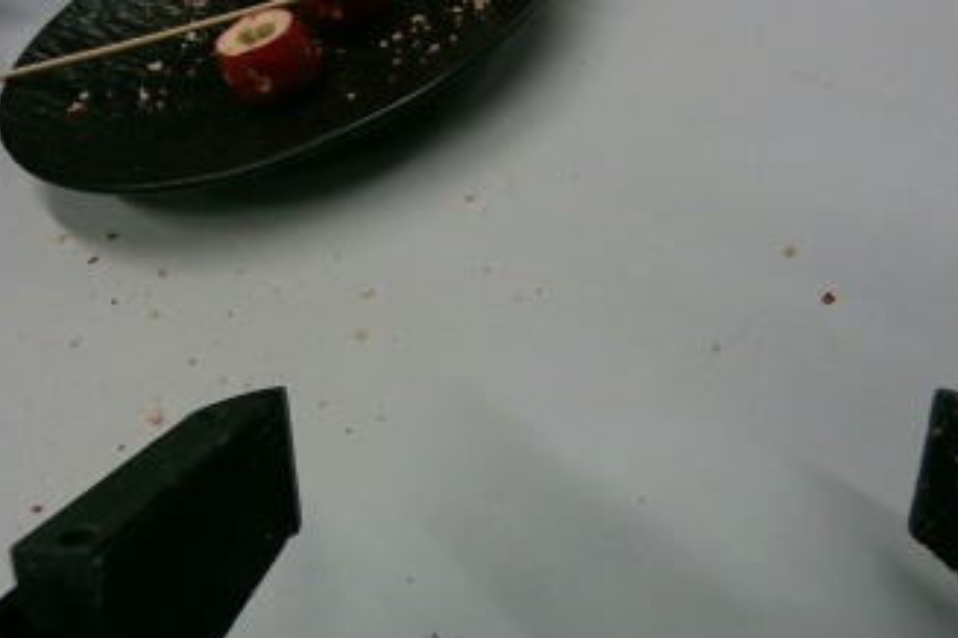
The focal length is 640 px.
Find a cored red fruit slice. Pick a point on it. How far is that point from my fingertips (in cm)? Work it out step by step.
Where the fingertips would meet: pixel (593, 387), depth ≈ 11.2 cm
Cored red fruit slice: pixel (268, 48), depth ≈ 19.3 cm
Ahead = object depth − fingertip depth = 19.3 − 11.2 = 8.1 cm
Right of the fingertips ≈ -9.3 cm
Down from the fingertips ≈ -9.9 cm
Total distance = √(ahead² + right² + down²) = √(8.1² + (-9.3)² + (-9.9)²) = 15.8 cm
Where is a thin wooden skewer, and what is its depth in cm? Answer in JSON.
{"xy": [106, 51], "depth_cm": 24.1}
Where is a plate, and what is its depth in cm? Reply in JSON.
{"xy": [127, 124], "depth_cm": 21.1}
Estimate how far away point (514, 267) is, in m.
0.159
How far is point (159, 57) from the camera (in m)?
0.241
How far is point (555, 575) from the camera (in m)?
0.114
